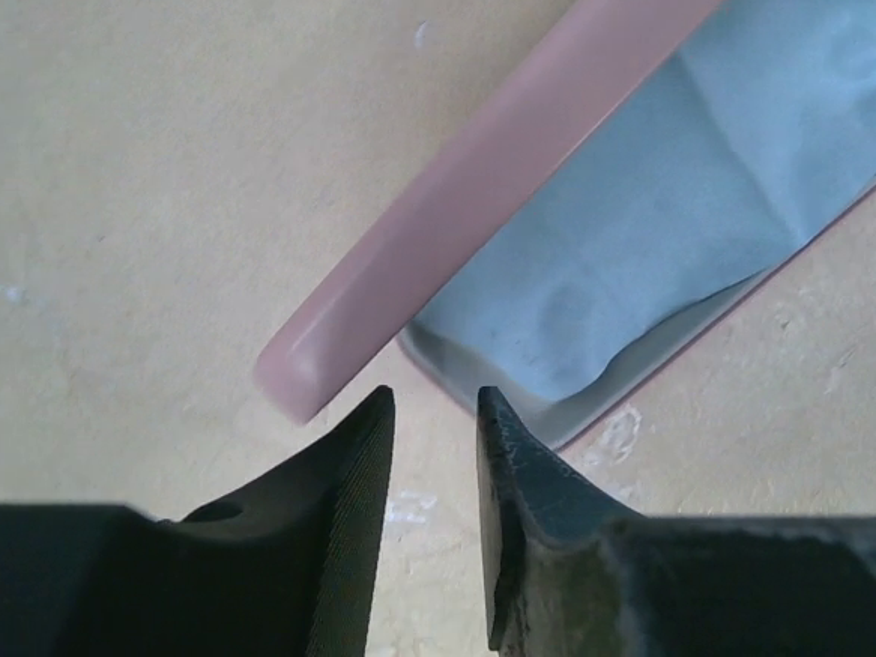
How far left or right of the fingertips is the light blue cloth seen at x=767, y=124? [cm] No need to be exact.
9 centimetres to the right
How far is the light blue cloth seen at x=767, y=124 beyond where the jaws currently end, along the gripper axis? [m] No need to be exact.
about 0.06 metres
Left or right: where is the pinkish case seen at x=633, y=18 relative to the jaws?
right
